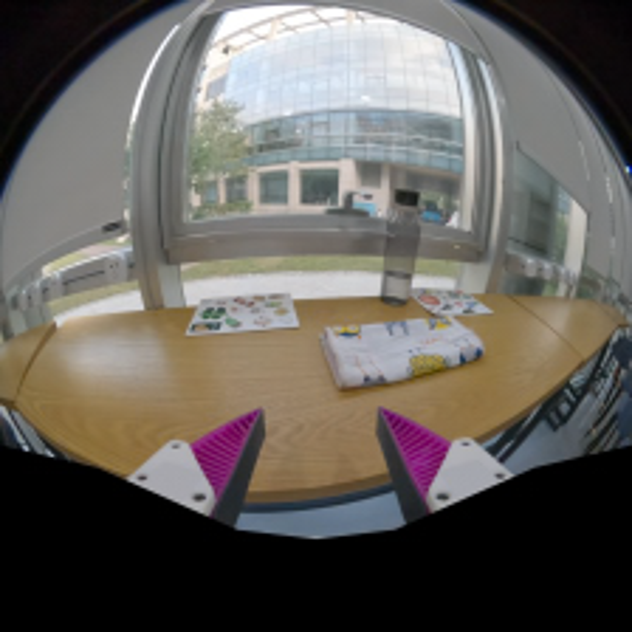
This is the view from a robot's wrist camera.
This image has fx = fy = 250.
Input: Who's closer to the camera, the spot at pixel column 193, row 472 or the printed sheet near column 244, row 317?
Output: The spot at pixel column 193, row 472.
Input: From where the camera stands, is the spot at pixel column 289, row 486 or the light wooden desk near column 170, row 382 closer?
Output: The spot at pixel column 289, row 486.
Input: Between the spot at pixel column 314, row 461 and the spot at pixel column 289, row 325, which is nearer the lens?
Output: The spot at pixel column 314, row 461.
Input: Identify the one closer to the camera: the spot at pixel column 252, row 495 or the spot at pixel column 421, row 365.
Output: The spot at pixel column 252, row 495.
